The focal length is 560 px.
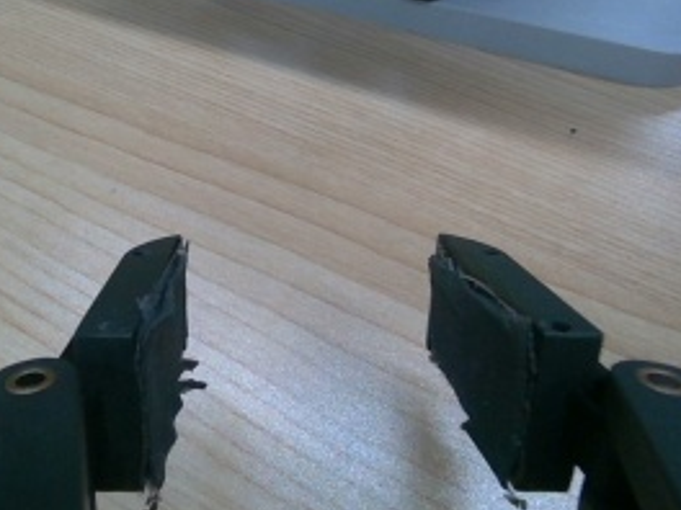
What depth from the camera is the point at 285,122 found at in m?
0.179

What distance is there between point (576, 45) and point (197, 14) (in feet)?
0.442

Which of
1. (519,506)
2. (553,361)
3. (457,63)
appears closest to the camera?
(553,361)

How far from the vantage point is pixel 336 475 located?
0.120 meters

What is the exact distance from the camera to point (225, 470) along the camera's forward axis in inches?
4.71

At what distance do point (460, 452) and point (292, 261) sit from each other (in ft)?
0.200

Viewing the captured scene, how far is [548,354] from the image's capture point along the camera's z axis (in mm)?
72

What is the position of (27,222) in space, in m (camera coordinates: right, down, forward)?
(-0.094, -0.010, 0.156)

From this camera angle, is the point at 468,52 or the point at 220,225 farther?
the point at 468,52

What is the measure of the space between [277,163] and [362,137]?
0.090 ft

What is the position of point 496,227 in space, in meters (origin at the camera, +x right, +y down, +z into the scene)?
(0.041, -0.007, 0.156)

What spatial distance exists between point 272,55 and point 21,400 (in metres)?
0.165

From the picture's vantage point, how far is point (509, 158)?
17.0 cm

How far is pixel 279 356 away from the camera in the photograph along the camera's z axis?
134 mm

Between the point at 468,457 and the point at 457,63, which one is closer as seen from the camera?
the point at 468,457

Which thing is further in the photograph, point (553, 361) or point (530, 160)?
point (530, 160)

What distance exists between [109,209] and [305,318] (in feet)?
0.226

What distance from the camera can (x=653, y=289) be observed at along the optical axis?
0.479ft

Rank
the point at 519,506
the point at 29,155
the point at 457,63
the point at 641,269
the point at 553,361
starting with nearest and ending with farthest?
the point at 553,361
the point at 519,506
the point at 641,269
the point at 29,155
the point at 457,63

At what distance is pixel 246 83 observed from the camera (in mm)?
189

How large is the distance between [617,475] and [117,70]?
0.192 metres

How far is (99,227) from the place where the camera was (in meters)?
0.155

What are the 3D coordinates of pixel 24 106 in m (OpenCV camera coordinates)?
(-0.112, -0.053, 0.184)
